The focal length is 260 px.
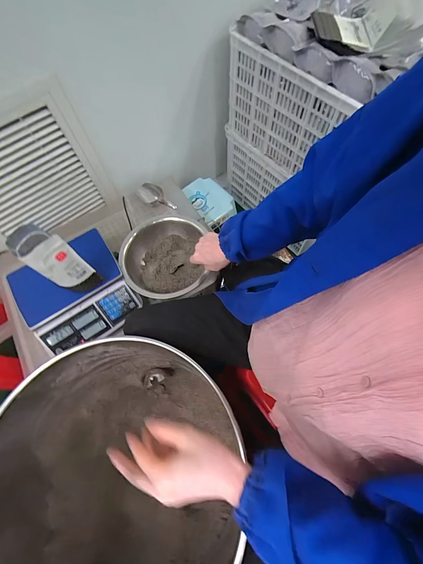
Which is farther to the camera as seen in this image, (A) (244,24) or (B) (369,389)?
(A) (244,24)

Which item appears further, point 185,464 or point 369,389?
point 185,464

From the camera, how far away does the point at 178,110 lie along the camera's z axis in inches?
44.88

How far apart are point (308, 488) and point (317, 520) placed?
43 mm

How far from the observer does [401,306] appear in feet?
0.669

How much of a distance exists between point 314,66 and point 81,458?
1251mm

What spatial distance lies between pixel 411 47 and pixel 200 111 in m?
0.743

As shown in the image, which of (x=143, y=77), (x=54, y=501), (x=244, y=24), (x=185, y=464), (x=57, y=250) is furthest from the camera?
(x=143, y=77)

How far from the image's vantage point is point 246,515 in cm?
28.6

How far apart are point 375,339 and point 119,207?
3.385 ft

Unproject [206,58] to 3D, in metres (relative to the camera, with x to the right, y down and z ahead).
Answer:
(-0.016, -0.733, 0.859)

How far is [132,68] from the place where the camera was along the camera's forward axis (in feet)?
2.997

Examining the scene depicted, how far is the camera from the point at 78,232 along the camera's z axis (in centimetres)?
101.8

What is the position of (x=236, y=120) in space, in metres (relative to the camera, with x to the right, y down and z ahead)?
(0.100, -0.637, 1.034)

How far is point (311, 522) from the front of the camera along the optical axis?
0.263 m

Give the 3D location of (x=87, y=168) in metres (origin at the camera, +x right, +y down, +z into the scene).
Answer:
(-0.417, -0.381, 0.880)

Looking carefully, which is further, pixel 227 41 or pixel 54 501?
pixel 227 41

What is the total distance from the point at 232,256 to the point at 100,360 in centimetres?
44.0

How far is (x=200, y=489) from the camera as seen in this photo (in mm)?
303

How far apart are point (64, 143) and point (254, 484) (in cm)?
94.2

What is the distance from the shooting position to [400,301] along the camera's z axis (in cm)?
20.4

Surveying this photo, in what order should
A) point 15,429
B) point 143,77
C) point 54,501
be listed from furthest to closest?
point 143,77 > point 54,501 > point 15,429

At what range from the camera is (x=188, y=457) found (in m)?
0.311
